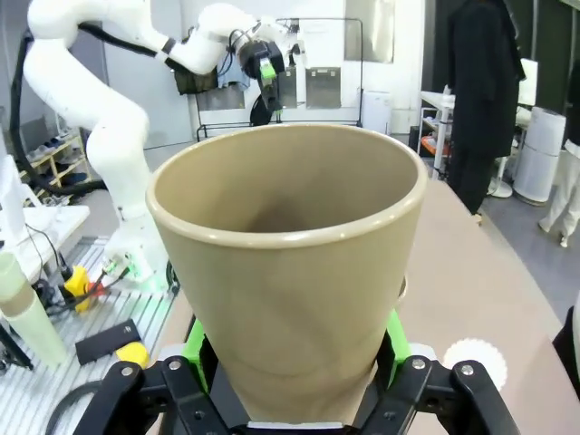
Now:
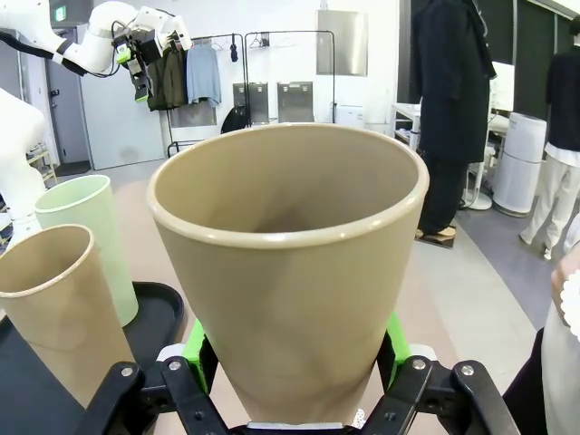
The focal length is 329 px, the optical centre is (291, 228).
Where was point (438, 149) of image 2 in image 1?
[468, 143]
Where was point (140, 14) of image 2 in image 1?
[262, 26]
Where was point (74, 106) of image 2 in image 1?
hidden
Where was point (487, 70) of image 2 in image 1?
[517, 72]
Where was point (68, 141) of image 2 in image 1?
hidden
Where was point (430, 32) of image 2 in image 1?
[467, 34]
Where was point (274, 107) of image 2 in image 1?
[302, 91]
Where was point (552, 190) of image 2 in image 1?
[570, 184]
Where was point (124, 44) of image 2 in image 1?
[265, 63]
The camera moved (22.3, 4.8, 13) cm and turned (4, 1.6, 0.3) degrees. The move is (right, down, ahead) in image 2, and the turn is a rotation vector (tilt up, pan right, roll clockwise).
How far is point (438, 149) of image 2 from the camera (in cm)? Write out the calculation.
In image 1: (468, 143)
Lens distortion: too large to triangulate
Depth by eye ≈ 179.5 cm
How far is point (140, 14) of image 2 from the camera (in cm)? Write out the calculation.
In image 1: (262, 26)
Lens distortion: too large to triangulate
Depth by eye ≈ 51.7 cm
